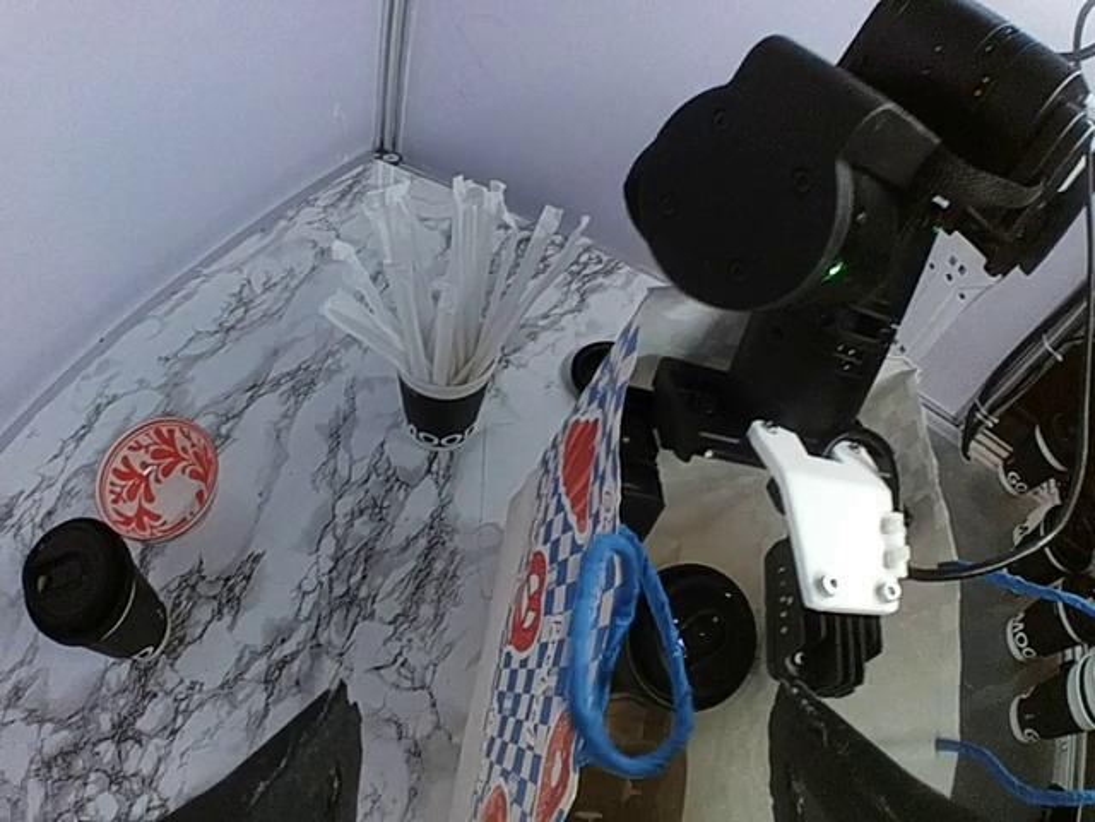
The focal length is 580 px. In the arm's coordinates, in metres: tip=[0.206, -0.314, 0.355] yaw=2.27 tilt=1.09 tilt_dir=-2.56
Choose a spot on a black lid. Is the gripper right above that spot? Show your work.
Black lid: at (77, 572)
Spot straight below the gripper: (462, 776)
Offset right in the image ≈ -0.266 m
Offset up in the image ≈ 0.076 m
Image right, in the arm's axes = (cos(yaw), sin(yaw)) = (cos(2.27), sin(2.27)) = (-0.644, 0.765)
Image up, in the arm's axes = (-sin(yaw), cos(yaw)) = (-0.765, -0.644)
Move = offset right * image right + offset up * image up = -0.266 * (-0.644, 0.765) + 0.076 * (-0.765, -0.644) = (0.113, -0.252) m
New position = tip + move = (0.206, -0.314) + (0.113, -0.252) = (0.319, -0.566) m
Distance to move = sqrt(0.113^2 + (-0.252)^2) = 0.276 m
Lined up (within 0.02 m)? 0.276 >= 0.02, so no
